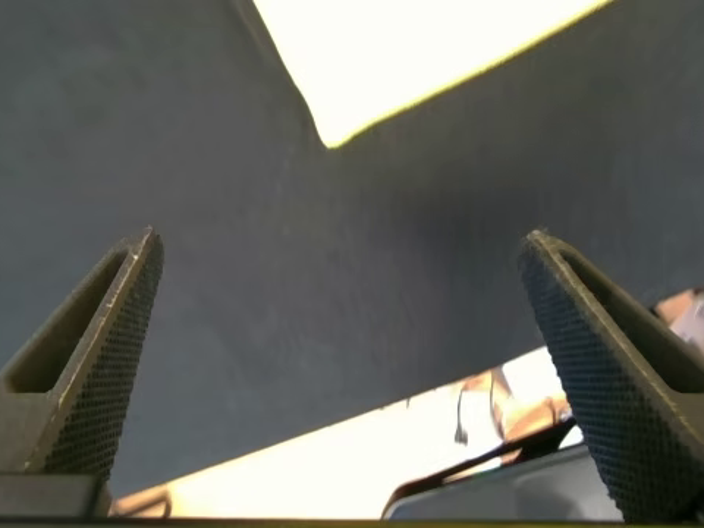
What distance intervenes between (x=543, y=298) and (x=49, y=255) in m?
0.29

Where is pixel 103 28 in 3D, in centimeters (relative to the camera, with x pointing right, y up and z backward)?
(-12.6, 12.0, -22.6)

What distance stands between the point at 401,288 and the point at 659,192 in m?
0.15

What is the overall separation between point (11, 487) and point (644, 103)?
29.1 centimetres

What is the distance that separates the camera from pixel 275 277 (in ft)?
0.96

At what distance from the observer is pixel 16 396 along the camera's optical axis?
0.226 ft

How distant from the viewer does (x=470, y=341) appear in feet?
1.03

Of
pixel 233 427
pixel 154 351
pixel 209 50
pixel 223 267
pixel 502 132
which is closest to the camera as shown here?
pixel 209 50

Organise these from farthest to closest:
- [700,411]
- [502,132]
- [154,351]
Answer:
[154,351] → [502,132] → [700,411]

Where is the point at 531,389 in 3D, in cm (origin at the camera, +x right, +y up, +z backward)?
(12.0, -8.5, -33.6)

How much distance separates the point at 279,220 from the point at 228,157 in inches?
1.81

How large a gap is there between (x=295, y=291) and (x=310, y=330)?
1.21 inches

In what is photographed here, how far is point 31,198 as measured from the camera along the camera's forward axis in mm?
264

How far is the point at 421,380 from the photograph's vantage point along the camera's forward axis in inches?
12.89

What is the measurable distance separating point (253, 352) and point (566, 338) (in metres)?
0.24

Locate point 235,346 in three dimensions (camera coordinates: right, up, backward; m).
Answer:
(-0.079, -0.056, -0.314)

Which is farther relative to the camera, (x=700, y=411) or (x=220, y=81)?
(x=220, y=81)

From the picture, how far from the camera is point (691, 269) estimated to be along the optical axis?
0.29 metres

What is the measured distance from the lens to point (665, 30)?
9.30 inches

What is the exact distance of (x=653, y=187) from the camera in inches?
10.63

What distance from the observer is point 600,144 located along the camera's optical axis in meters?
0.26

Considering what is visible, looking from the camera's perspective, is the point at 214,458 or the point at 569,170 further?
the point at 214,458

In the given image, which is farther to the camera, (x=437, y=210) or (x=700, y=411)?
(x=437, y=210)
